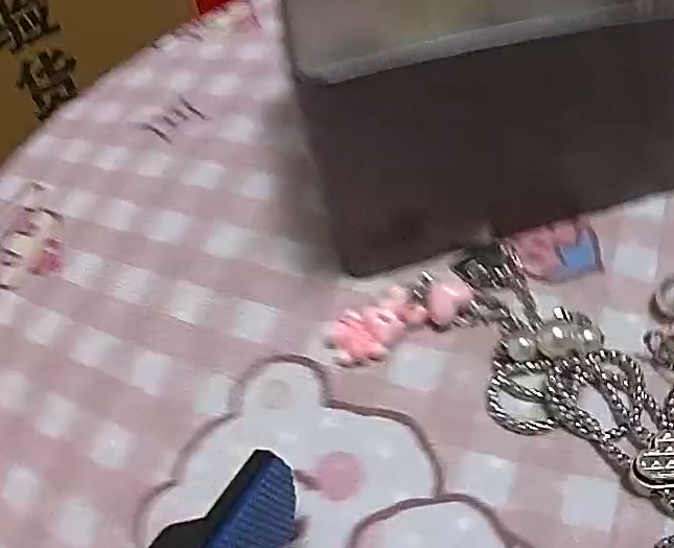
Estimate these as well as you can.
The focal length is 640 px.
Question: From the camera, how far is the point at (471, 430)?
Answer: around 14.5 cm

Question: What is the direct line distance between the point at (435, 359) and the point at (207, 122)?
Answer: around 13.5 cm

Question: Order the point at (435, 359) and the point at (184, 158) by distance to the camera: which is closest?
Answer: the point at (435, 359)

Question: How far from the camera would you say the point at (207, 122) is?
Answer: around 24.0 cm

